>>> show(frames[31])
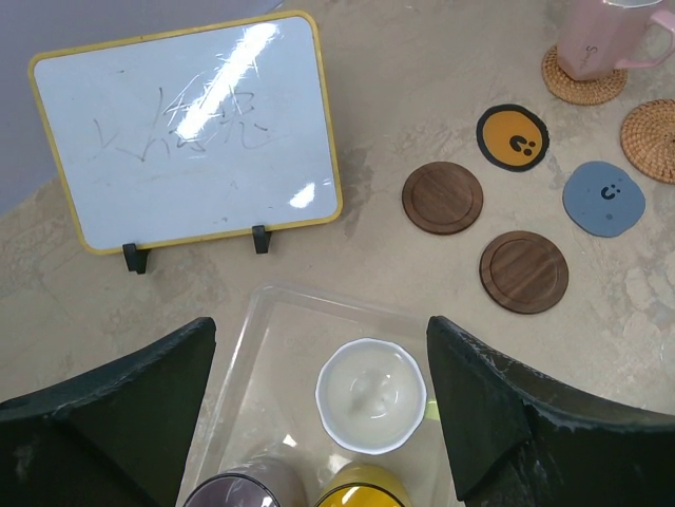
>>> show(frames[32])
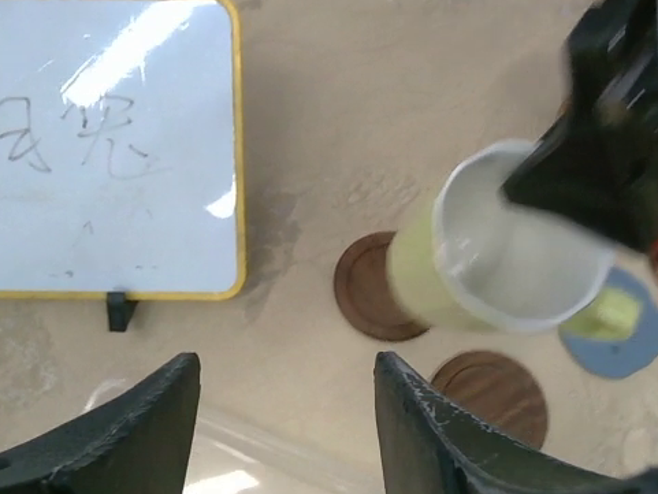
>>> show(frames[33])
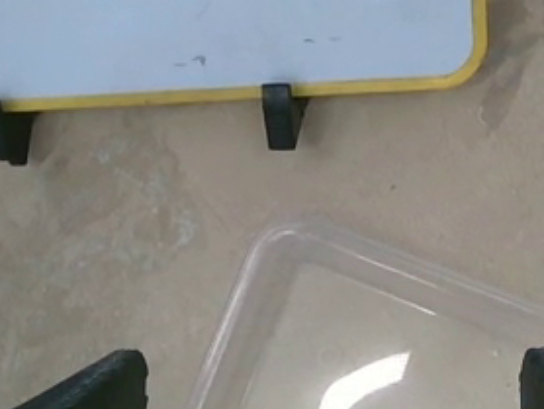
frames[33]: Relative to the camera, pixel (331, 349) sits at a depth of 35.5 centimetres.
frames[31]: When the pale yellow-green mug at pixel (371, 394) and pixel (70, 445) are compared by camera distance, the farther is the pale yellow-green mug at pixel (371, 394).
